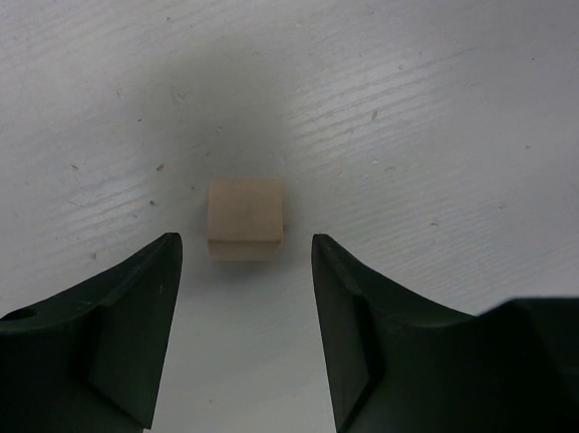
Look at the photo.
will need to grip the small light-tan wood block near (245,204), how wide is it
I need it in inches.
1.1 in
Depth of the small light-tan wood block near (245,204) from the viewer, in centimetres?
15.3 cm
